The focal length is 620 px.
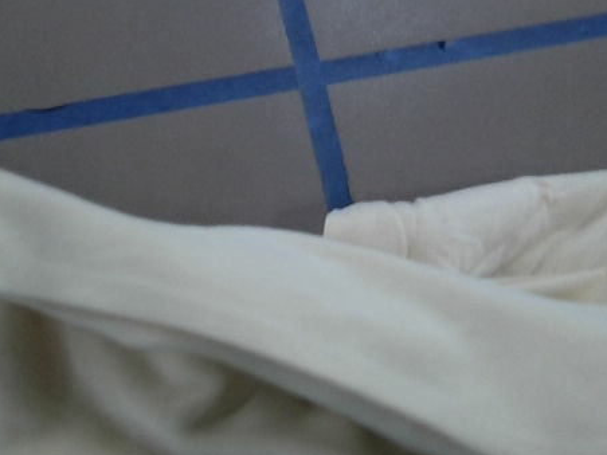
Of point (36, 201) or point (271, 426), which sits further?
point (271, 426)

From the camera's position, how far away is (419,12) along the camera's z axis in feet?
0.794

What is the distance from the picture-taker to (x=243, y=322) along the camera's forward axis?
0.434 ft

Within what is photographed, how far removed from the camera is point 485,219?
20.7 centimetres

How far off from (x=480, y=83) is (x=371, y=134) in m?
0.047

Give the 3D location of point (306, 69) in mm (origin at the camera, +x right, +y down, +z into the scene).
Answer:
(1, -59, 232)

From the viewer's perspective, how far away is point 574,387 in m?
0.142

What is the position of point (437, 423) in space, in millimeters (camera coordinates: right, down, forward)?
(29, 43, 136)

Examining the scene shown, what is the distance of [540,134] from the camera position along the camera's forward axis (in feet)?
0.762

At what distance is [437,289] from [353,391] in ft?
0.110

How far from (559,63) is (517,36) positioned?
0.061 ft

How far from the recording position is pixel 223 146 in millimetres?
221

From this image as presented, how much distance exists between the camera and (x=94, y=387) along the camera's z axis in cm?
16.5

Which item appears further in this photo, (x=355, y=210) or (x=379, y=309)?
(x=355, y=210)

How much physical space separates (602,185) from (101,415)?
0.182m

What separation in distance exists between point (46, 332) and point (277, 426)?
0.067 meters

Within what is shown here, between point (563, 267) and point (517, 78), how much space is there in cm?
7.4

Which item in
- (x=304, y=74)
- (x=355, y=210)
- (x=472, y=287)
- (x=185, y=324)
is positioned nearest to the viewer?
(x=185, y=324)

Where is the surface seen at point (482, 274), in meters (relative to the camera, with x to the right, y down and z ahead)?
(0.059, 0.015, 0.206)

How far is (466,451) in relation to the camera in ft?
0.452

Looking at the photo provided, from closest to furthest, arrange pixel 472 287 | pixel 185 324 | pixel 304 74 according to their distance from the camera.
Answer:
pixel 185 324, pixel 472 287, pixel 304 74

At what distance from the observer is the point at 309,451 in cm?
16.9

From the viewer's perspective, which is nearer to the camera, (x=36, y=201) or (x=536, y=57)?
(x=36, y=201)
